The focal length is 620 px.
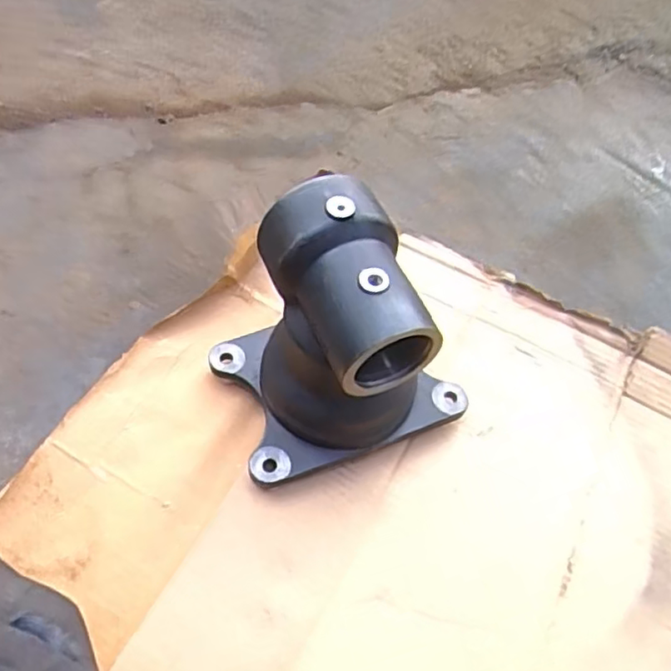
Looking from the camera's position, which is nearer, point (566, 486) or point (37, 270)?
point (566, 486)

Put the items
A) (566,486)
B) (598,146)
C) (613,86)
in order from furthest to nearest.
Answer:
(613,86)
(598,146)
(566,486)

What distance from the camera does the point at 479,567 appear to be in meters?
0.53

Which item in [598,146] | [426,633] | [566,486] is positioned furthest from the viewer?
[598,146]

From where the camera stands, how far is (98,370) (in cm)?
60.5

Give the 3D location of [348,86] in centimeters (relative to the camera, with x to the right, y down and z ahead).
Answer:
(1.9, -36.9, 92.2)

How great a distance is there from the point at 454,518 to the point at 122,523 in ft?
0.93

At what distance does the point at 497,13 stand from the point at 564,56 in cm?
14.5

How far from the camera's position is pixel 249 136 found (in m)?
0.83

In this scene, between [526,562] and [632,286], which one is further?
[632,286]

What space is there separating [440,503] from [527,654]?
135mm

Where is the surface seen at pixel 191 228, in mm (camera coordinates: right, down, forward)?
(-162, -121, 704)

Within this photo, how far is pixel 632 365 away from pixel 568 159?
0.35m

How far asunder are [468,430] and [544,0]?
0.96 m

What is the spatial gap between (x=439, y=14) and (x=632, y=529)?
897mm

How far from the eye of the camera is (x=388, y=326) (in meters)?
0.41

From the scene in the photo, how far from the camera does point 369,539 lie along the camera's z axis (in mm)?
535

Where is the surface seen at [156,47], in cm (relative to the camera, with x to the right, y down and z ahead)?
(-26.3, -42.3, 91.2)

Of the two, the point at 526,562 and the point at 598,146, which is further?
the point at 598,146

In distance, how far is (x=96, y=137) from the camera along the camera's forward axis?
2.613 feet

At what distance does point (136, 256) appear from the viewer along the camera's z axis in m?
0.69

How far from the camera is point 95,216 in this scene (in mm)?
711

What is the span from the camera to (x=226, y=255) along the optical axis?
624mm
